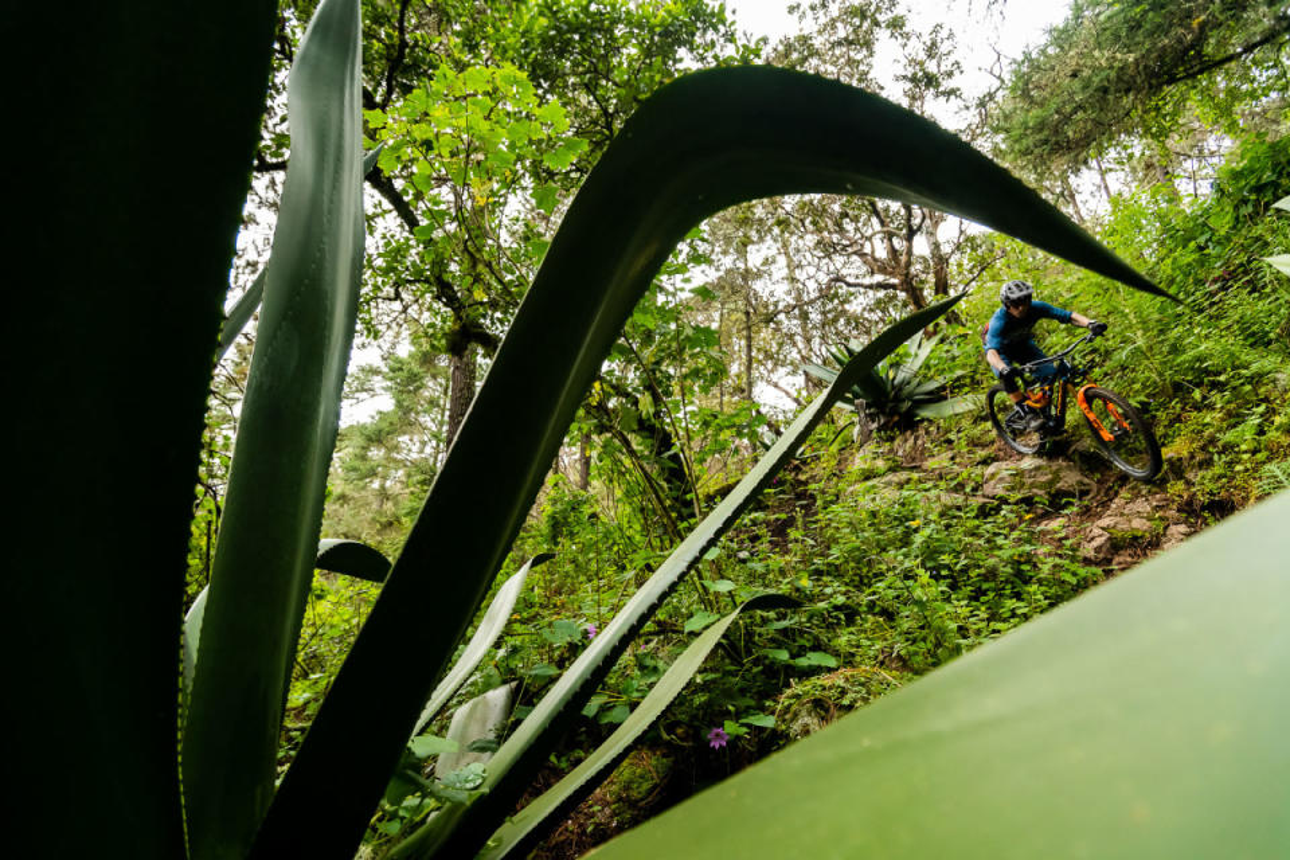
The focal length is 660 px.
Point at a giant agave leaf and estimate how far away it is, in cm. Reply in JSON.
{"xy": [258, 282], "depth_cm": 184.6}
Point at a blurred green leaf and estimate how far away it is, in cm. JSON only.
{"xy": [480, 640], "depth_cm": 186.4}
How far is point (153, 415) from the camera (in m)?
1.116
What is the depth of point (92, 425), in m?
1.105
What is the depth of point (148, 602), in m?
1.131
